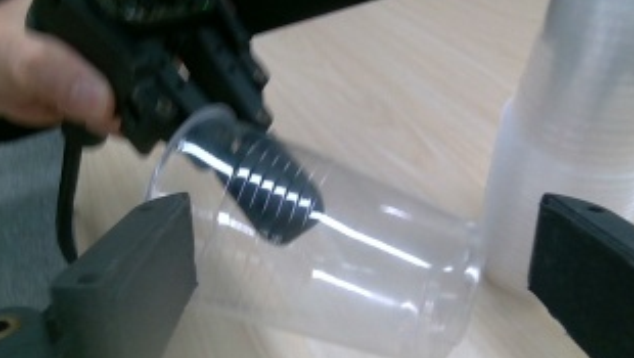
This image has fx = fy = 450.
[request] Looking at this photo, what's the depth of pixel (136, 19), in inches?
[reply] The camera sees pixel (136, 19) at a depth of 6.2 in.
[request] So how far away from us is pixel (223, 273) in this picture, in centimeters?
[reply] Seen from the camera, pixel (223, 273) lies at a depth of 13.3 cm.
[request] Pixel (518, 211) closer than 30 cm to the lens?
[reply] Yes
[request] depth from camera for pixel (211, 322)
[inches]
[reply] The estimated depth of pixel (211, 322) from the camera is 9.9 in.
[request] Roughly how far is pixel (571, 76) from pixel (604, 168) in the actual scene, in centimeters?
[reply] The straight-line distance between pixel (571, 76) and pixel (604, 168) is 4.0 cm.
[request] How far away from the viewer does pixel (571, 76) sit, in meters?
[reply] From where the picture was taken, pixel (571, 76) is about 0.167 m away.
